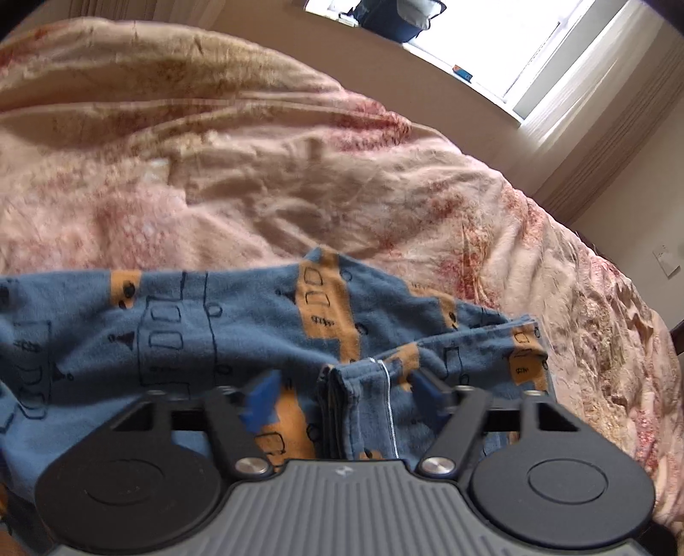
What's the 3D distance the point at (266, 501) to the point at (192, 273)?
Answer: 14.6 centimeters
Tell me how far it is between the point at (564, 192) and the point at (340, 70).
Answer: 132.4 centimeters
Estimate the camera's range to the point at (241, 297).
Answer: 17.5 centimeters
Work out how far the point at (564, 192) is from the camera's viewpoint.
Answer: 135.9 centimeters
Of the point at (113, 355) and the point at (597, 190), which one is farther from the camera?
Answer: The point at (597, 190)
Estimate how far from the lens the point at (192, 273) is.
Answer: 16.6 centimeters
